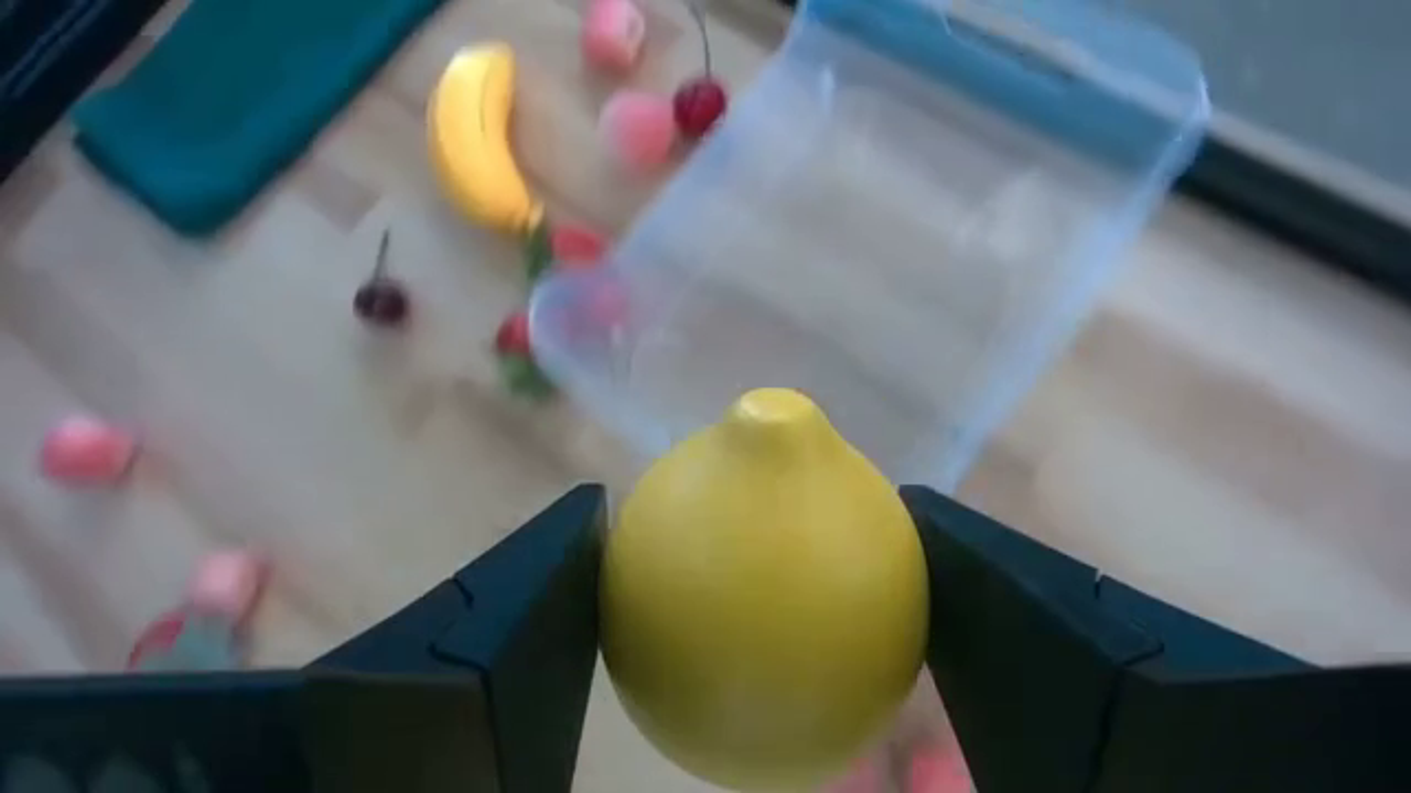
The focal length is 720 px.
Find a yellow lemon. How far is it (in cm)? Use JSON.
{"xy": [761, 562], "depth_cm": 8.3}
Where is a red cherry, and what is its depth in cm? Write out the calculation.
Position in the image: (697, 100)
Endpoints: (676, 118), (725, 93)
Size in the image = √((725 − 676)² + (118 − 93)²) = 55 px
True size ≈ 2.4 cm
Distance from the camera = focal length × true size / size in the image = 720 × 2.4 / 55 = 31.4 cm
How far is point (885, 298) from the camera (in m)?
0.292
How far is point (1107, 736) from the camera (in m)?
0.062
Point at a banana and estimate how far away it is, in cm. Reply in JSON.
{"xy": [472, 98], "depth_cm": 31.4}
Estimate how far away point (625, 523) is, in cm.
9.3
